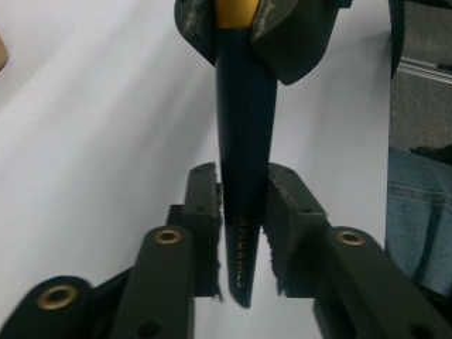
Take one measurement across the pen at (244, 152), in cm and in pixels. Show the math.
Real size ≈ 1.4 cm
Edge pixels: (220, 154), (268, 152)
Apparent size = sqrt((268 - 220)^2 + (154 - 152)^2) = 48 px
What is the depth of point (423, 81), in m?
0.960
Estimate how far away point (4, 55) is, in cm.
24.4
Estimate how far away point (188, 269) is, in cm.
6.1
